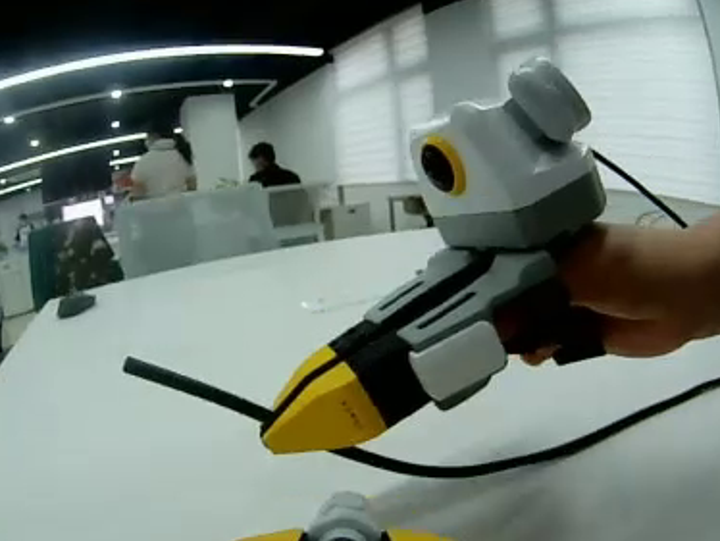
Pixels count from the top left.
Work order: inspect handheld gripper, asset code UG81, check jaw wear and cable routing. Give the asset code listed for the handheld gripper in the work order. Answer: The asset code is UG81.
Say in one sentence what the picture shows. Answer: The picture shows a person's hand using a handheld gripper with yellow jaws above a white table in an office.
Checking: how far is the point at (343,534) from my camera right now? Reply in plain English. Answer: The point at (343,534) lies at roughly 0.098m from the camera.
Give the depth of the spot at pixel (482,66) relative to the camera. Reply in plain English. Answer: From the lens, the spot at pixel (482,66) is about 2.948m away.
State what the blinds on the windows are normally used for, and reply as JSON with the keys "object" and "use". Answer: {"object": "window blinds", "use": "blocking or softening light and giving privacy"}
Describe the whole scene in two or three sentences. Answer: A hand holds a grey, white and yellow gripper device over a white table, with a black cable or rod at its yellow tip. Behind the table is an office area with people, partitions and windows covered by pale blinds. Bright linear lights run across a dark ceiling.
